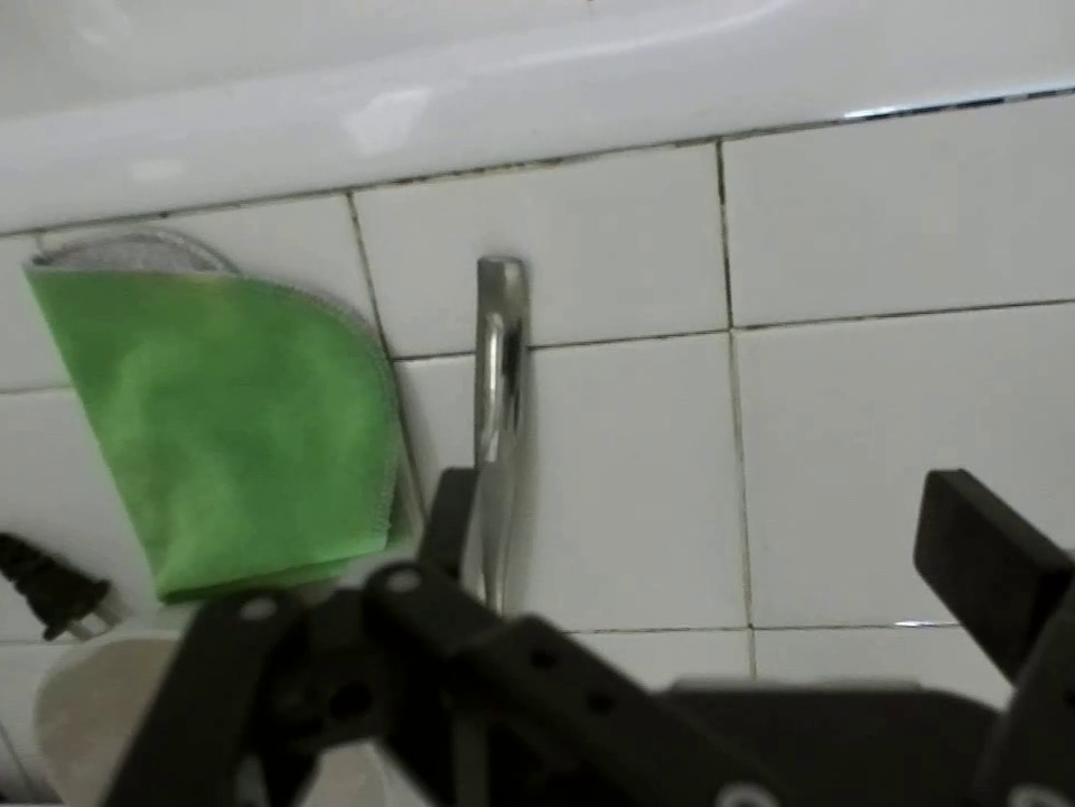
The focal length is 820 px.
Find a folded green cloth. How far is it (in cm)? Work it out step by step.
Position in the image: (243, 427)
Endpoints: (171, 231), (316, 581)
Apparent span = √((316 − 171)² + (581 − 231)²) = 379 px
Actual span ≈ 12.1 cm
Distance = focal length × actual span ÷ apparent span = 820 × 12.1 ÷ 379 = 26.2 cm
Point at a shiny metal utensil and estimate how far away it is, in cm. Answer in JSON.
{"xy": [499, 336], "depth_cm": 25.7}
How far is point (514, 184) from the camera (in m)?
0.243
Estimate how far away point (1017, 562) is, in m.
0.128
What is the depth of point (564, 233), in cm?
24.6
